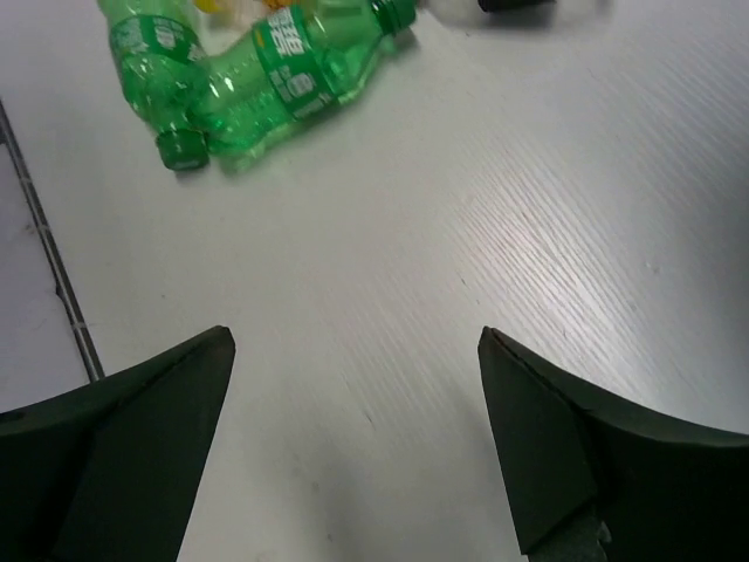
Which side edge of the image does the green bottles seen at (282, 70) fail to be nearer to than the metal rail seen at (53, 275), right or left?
Left
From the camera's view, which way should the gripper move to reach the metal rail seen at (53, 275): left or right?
Left
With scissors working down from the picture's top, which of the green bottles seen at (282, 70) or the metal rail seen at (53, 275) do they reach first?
The green bottles
